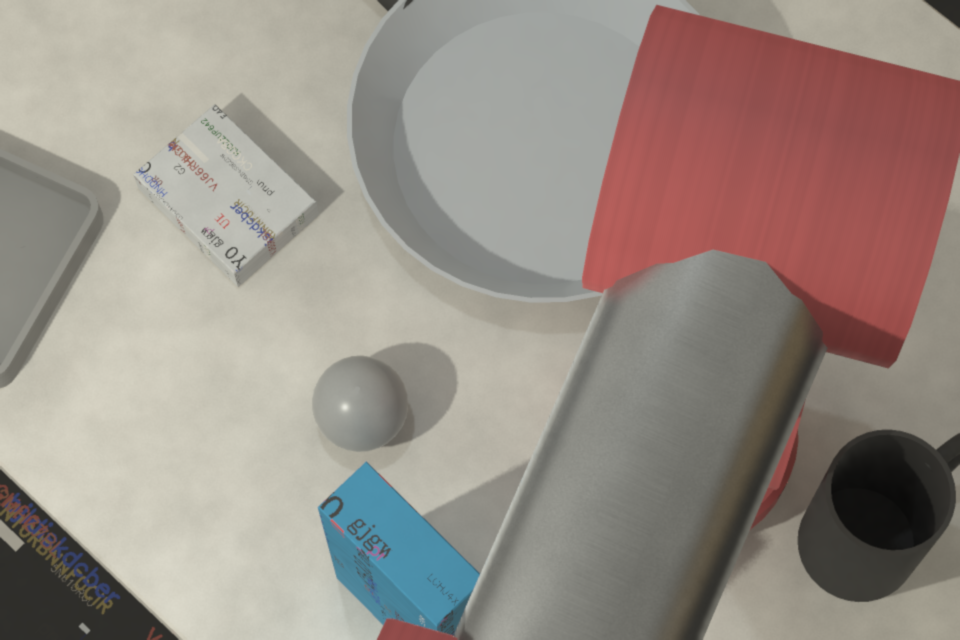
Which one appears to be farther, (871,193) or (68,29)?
(68,29)

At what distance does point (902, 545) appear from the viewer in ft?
4.346

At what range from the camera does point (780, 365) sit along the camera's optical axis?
0.715 meters

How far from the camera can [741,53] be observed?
72.0 centimetres

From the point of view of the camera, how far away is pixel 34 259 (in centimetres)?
138.7

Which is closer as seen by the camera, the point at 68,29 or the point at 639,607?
the point at 639,607

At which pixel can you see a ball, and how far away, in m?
[360,403], 1.300 m

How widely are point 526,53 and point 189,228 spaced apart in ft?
0.799

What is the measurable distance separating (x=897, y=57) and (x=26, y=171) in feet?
1.814

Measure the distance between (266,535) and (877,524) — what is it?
36.1cm

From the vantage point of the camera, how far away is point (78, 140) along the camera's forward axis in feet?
4.648

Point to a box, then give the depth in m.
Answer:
(394, 555), 1.159 m

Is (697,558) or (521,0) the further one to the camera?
(521,0)

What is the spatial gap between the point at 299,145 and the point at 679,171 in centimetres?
73.5

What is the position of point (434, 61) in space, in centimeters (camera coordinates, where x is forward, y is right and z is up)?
(143.0, -2.9, 16.4)

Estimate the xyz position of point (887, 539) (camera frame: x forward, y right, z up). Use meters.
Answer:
(1.326, 0.240, -0.129)

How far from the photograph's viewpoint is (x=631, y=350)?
2.346 feet

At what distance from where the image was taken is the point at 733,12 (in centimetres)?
144.6

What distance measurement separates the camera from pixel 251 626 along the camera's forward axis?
1.313 metres
